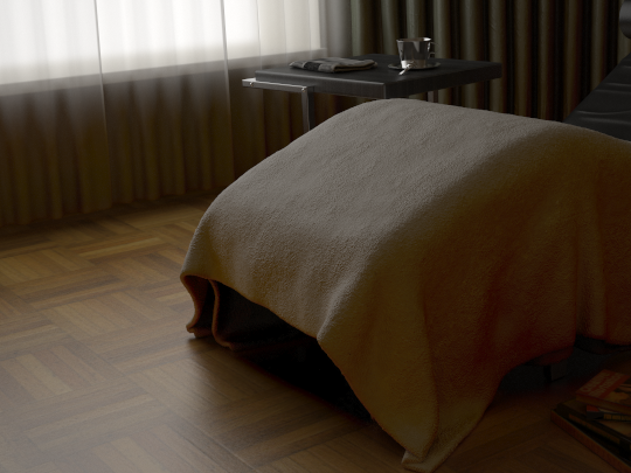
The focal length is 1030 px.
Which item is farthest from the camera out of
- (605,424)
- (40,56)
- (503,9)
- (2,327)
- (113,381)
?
(503,9)

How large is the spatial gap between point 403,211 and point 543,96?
2.08 metres

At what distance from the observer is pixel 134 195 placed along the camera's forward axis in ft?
11.6

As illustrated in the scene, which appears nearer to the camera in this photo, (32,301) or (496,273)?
(496,273)

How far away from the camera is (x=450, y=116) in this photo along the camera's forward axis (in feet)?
7.07

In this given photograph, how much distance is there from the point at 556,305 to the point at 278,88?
1.19 metres

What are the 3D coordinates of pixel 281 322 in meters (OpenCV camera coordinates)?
(-0.08, 0.20, 2.36)

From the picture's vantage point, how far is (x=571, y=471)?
1.74 metres

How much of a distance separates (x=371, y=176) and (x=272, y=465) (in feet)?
1.89

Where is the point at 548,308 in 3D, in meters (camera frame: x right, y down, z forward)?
(0.45, 0.14, 2.00)

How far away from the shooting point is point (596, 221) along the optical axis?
6.64 feet

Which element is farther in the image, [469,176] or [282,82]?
[282,82]

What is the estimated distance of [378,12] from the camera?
12.5 feet

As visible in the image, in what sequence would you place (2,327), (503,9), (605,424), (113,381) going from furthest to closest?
(503,9) → (2,327) → (113,381) → (605,424)

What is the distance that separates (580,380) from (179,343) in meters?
0.89

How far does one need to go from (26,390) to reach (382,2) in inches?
84.5

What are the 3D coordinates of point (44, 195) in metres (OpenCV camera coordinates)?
(-0.87, -0.13, 3.35)

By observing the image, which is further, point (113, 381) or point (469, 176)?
point (113, 381)

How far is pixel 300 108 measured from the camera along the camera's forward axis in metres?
3.83

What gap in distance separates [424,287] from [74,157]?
187 centimetres

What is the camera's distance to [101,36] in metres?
3.36

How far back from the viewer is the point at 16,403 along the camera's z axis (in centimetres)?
211

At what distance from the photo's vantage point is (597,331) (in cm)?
203
